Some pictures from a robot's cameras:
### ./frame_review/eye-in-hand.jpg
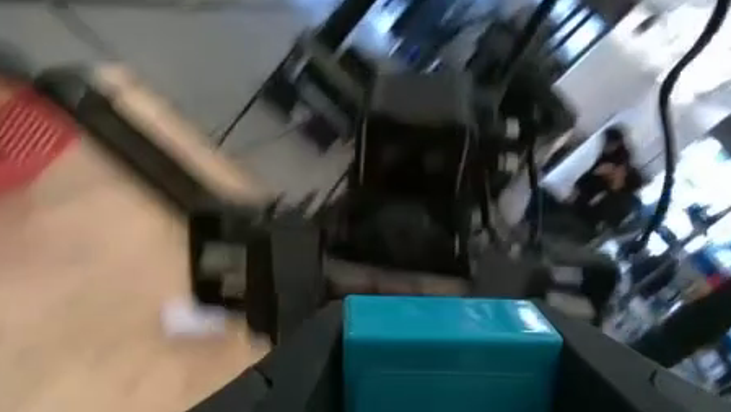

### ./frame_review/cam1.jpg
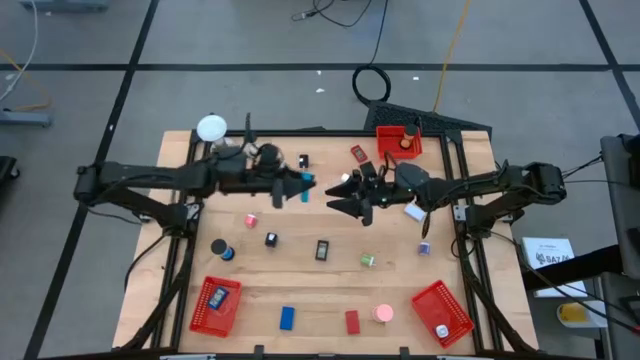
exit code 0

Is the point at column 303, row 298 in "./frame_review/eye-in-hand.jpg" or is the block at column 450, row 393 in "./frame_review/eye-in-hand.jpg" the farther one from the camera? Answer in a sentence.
Of the point at column 303, row 298 in "./frame_review/eye-in-hand.jpg" and the block at column 450, row 393 in "./frame_review/eye-in-hand.jpg", the one farther from the camera is the point at column 303, row 298 in "./frame_review/eye-in-hand.jpg".
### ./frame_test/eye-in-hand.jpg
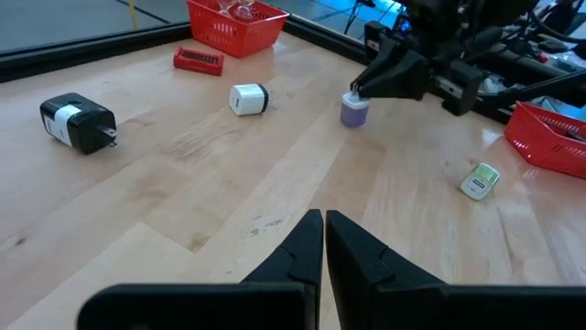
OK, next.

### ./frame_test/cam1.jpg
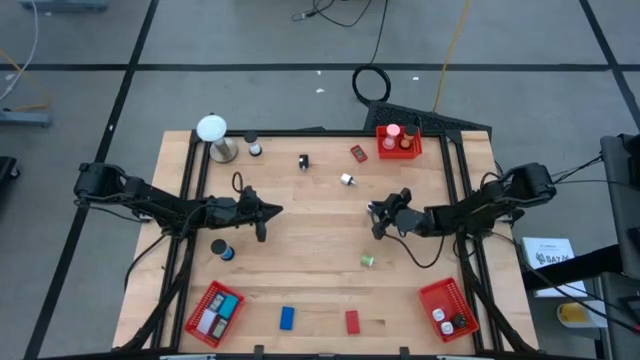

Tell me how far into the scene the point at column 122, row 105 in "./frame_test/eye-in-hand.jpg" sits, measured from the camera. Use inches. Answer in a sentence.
The range from the camera to the point at column 122, row 105 in "./frame_test/eye-in-hand.jpg" is 11.5 inches.
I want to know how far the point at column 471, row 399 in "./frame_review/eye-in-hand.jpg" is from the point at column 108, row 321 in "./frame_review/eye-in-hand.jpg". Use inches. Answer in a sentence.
The direct distance between the point at column 471, row 399 in "./frame_review/eye-in-hand.jpg" and the point at column 108, row 321 in "./frame_review/eye-in-hand.jpg" works out to 17.9 inches.
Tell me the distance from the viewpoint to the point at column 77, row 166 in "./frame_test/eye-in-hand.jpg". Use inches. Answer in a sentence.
Looking through the camera, the point at column 77, row 166 in "./frame_test/eye-in-hand.jpg" is about 8.7 inches away.
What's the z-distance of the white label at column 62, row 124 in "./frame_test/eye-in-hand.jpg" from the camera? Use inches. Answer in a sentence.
The z-distance from the camera to the white label at column 62, row 124 in "./frame_test/eye-in-hand.jpg" is 8.5 inches.
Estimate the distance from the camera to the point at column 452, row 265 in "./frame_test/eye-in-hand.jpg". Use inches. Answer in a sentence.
Relative to the camera, the point at column 452, row 265 in "./frame_test/eye-in-hand.jpg" sits at a depth of 9.7 inches.
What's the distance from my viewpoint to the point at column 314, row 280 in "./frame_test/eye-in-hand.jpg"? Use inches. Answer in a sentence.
The point at column 314, row 280 in "./frame_test/eye-in-hand.jpg" sits 2.4 inches from the camera.
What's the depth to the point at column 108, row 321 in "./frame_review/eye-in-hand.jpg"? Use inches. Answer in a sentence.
Relative to the camera, the point at column 108, row 321 in "./frame_review/eye-in-hand.jpg" sits at a depth of 18.2 inches.
